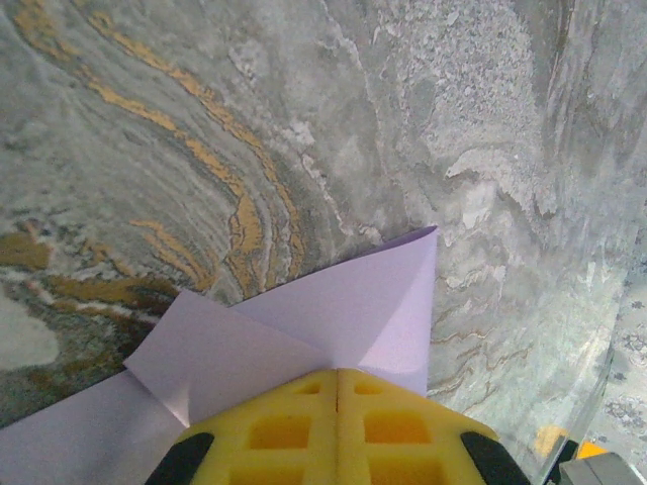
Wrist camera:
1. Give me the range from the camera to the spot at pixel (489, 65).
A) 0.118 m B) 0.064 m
A) 0.118 m
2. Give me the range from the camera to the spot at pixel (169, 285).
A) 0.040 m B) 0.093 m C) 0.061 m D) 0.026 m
C) 0.061 m
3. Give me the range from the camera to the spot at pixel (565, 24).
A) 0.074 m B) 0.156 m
B) 0.156 m
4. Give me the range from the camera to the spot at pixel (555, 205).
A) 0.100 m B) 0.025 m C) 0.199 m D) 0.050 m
C) 0.199 m
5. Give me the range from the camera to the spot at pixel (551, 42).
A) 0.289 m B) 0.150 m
B) 0.150 m
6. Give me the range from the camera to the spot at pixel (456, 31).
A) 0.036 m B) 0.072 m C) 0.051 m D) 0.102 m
D) 0.102 m
